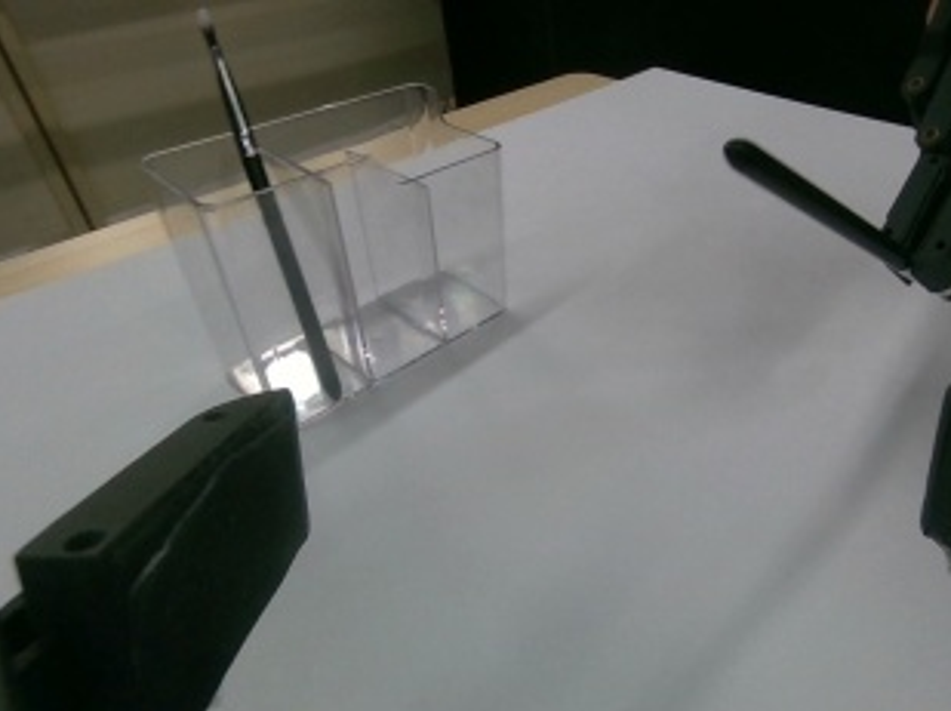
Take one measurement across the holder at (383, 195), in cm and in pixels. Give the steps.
Physical size ~ 11.3 cm
Opposite edges: (304, 114), (398, 368)
Size in the image = sqrt((398 - 304)**2 + (368 - 114)**2) = 271 px
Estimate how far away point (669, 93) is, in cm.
60.1
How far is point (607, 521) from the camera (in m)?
0.238
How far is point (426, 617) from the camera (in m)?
0.210
